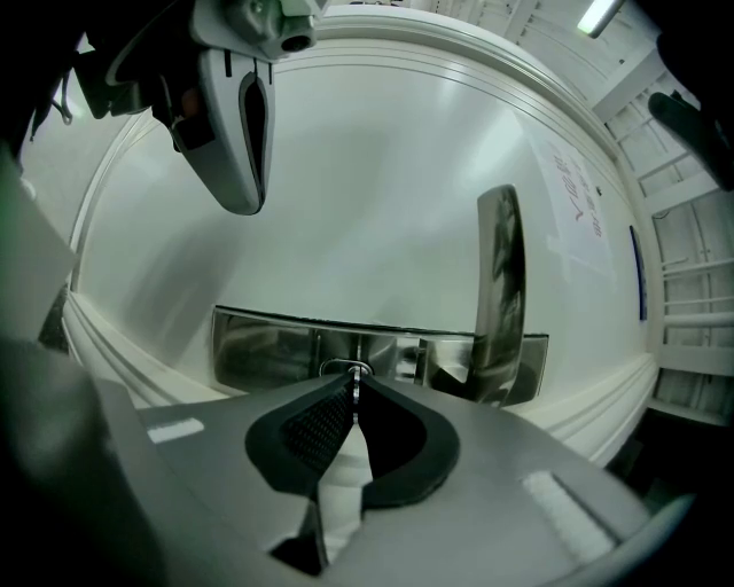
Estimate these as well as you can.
**Question:** chrome lock plate visible?
**Answer:** yes

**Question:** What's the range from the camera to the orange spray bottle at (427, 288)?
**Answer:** I can't spot any orange spray bottle.

